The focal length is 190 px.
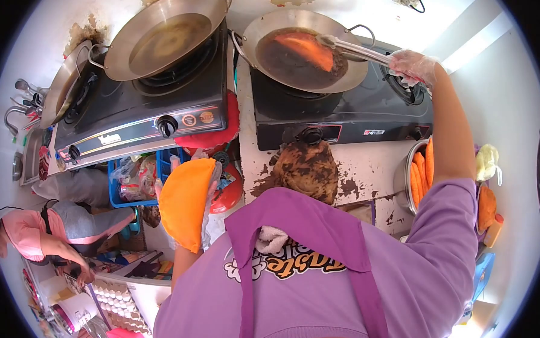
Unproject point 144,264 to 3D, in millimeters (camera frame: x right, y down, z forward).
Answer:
(-834, 628, 893)

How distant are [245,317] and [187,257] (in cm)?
23.9

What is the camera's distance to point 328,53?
417 mm

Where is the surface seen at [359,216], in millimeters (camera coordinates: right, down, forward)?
(409, 215, 763)

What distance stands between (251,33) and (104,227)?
1.256m

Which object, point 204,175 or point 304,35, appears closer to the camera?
point 204,175

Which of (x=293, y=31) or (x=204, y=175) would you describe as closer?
(x=204, y=175)

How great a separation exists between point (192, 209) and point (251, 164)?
0.789 feet

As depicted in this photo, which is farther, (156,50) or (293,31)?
(293,31)

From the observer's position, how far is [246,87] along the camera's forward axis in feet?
1.810

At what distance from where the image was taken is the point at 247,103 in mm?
548

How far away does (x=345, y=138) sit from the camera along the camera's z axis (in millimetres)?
607

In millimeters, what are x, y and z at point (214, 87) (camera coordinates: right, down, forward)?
(-120, -177, 362)

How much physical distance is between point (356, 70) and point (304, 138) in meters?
0.236

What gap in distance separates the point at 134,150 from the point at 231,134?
301 millimetres

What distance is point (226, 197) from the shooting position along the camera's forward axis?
0.890m

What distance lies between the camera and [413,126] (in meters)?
0.494

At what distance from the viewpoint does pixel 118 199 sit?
0.718 m

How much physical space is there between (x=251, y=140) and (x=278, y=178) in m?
0.138

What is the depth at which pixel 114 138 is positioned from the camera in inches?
14.32

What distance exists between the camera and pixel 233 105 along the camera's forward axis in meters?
0.458
